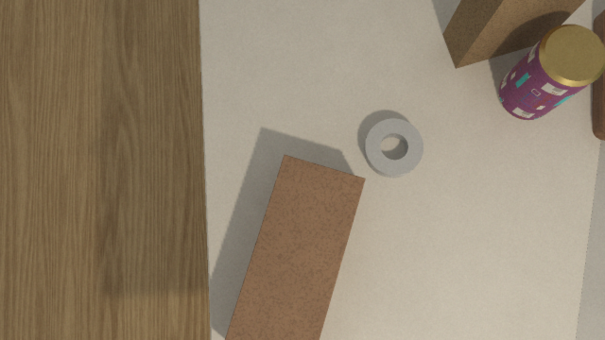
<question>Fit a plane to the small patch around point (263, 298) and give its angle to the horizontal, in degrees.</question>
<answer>Approximately 0 deg.</answer>
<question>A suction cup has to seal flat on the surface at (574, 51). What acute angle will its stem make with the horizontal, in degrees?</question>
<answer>Approximately 90 deg.</answer>
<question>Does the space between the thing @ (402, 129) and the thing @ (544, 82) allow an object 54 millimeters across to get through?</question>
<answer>Yes.</answer>
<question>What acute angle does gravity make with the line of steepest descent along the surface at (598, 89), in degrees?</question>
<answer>Approximately 2 deg.</answer>
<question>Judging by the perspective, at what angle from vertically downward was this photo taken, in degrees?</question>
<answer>Approximately 11 deg.</answer>
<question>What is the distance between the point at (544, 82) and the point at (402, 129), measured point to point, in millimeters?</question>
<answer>Approximately 156 millimeters.</answer>
